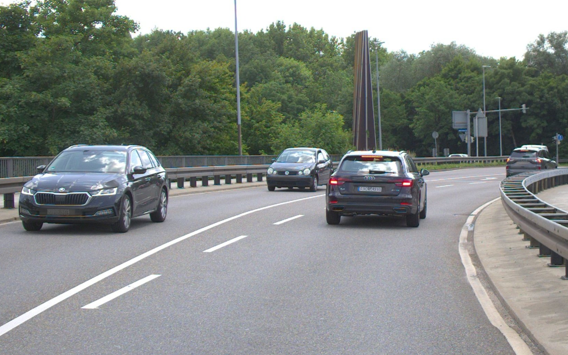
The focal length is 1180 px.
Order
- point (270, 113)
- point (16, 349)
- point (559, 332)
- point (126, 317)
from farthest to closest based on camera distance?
point (270, 113) > point (126, 317) > point (559, 332) > point (16, 349)

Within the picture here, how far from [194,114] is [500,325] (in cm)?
4374

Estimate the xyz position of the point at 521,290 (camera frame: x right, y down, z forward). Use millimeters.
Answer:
(2466, 1169, 12272)

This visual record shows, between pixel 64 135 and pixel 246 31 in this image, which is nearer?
pixel 64 135

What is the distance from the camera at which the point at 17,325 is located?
9852 mm

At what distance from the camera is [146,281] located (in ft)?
43.4

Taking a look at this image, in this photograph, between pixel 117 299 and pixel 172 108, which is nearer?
pixel 117 299

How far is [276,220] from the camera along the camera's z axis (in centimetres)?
2367

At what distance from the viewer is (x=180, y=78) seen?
51.7 m

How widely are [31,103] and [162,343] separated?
4486cm

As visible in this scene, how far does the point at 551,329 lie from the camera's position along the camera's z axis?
9628 millimetres

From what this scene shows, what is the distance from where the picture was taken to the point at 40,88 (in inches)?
2016

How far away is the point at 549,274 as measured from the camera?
13.4m

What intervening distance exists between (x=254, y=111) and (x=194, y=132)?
4.50 meters

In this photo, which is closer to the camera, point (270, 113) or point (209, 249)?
point (209, 249)

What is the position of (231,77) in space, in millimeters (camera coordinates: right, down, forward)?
(-2469, -4712, 55887)

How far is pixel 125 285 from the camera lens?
12788 millimetres

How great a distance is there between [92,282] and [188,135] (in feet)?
130

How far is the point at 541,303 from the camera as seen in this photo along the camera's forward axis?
443 inches

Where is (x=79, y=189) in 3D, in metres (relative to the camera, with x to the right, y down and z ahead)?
(-3.43, 0.19, 19.97)

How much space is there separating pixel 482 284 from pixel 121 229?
29.3ft

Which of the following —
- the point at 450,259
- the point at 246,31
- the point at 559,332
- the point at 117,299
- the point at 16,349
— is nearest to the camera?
the point at 16,349

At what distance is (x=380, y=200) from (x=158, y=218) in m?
4.96
